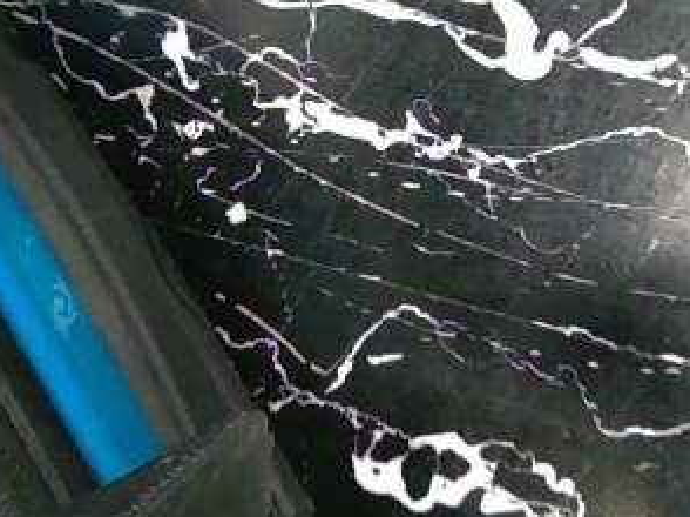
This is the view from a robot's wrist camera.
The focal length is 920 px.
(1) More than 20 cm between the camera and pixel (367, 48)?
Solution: yes
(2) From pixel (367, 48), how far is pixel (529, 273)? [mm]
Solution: 83 mm
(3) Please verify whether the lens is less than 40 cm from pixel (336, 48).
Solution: yes
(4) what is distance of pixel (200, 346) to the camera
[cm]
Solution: 22.8 cm
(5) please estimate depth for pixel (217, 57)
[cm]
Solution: 29.8 cm
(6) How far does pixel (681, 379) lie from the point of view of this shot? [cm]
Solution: 24.3 cm
